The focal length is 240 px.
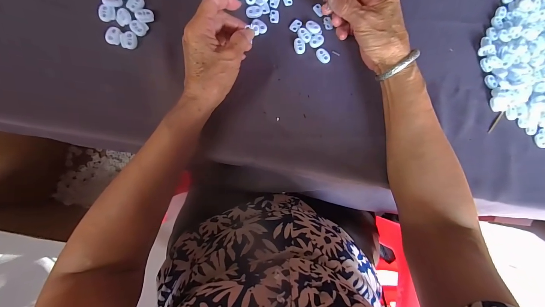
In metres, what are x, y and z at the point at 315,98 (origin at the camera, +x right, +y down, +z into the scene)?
(0.061, -0.078, 0.346)

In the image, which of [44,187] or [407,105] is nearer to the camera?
[407,105]

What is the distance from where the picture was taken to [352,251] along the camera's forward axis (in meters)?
0.353

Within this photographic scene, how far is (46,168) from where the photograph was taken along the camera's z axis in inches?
28.05

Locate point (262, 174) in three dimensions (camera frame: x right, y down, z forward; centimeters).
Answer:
(-1.6, 3.3, 38.2)

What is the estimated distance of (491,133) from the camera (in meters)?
0.374

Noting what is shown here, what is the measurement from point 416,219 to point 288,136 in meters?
0.192

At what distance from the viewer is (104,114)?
44.2 cm

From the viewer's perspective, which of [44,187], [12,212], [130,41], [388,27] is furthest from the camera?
[44,187]

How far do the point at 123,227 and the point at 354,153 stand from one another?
0.301 metres

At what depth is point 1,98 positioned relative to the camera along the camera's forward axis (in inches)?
12.93

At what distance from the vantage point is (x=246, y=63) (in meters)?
0.337

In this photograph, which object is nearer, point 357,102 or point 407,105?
point 407,105

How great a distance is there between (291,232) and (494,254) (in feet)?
8.348

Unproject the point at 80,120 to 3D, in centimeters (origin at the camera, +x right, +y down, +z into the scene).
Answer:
(-32.3, -5.6, 41.1)

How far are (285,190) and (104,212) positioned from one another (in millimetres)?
233

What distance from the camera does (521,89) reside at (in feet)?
1.237

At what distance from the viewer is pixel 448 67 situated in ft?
1.237

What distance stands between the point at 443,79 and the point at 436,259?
0.261 m

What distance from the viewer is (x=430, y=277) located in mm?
280

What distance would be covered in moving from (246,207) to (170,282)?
0.141 meters

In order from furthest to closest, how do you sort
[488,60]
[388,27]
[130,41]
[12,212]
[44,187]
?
[44,187]
[12,212]
[488,60]
[130,41]
[388,27]

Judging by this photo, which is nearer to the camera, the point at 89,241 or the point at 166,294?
the point at 89,241
